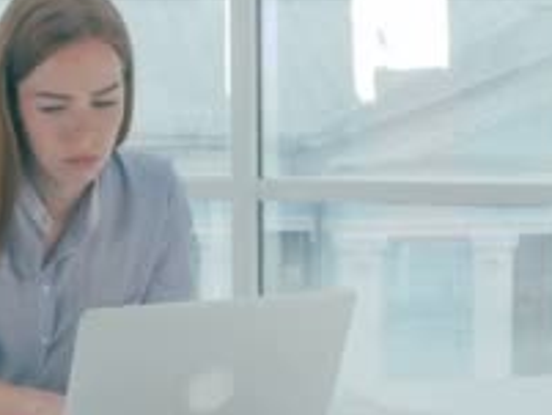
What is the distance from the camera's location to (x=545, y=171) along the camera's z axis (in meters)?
4.36

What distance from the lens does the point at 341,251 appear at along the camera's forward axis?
176 inches

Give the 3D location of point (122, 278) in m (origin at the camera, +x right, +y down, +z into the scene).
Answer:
(-0.21, 0.10, 2.29)

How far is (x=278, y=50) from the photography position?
14.5ft

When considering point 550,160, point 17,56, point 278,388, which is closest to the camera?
point 278,388

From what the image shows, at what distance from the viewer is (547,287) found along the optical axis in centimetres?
443

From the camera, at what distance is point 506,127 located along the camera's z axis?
14.4 ft

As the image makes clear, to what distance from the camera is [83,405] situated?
163 centimetres

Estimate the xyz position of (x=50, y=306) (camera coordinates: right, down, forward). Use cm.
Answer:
(-31, 13, 224)

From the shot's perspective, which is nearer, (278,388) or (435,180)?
(278,388)

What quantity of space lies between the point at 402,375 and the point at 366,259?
1.09 ft

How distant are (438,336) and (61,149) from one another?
251cm

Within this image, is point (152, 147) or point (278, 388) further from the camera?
point (152, 147)

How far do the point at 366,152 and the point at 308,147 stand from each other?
0.16m

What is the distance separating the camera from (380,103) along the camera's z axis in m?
4.43

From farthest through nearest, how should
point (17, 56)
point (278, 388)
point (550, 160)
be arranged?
point (550, 160) > point (17, 56) > point (278, 388)

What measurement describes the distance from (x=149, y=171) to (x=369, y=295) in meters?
2.20

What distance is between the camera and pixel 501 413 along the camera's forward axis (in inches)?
84.5

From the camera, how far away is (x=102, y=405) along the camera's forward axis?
1640mm

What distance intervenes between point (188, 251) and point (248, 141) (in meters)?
2.02

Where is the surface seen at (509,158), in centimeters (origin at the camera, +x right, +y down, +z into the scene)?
(61, -13, 438)

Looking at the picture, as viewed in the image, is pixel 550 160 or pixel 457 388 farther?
pixel 550 160

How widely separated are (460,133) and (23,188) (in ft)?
7.67
